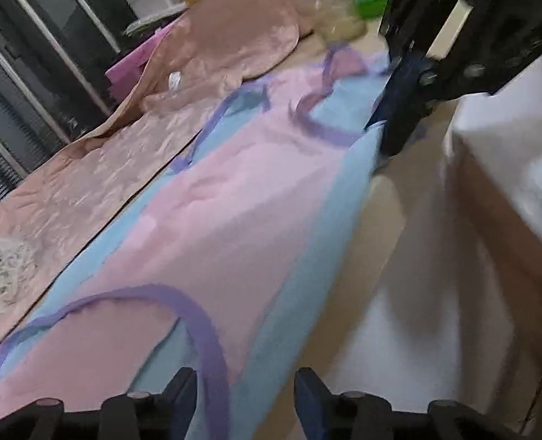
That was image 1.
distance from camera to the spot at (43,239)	515 mm.
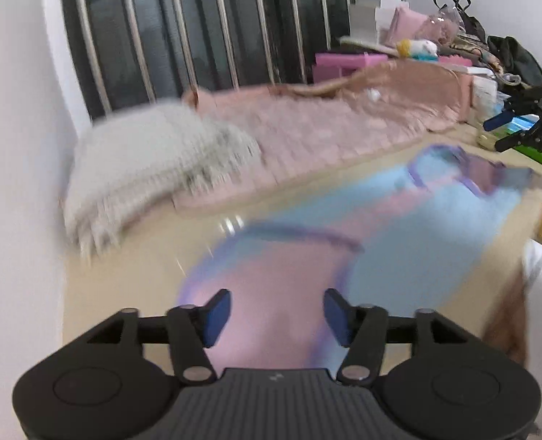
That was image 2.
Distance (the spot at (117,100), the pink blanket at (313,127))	586 mm.
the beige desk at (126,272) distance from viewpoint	253 mm.
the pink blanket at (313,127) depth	477 mm.
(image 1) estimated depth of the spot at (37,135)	852 mm.
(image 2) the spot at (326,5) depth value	747 mm.
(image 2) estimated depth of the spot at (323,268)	236 mm.
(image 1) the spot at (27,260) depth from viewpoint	435 mm.
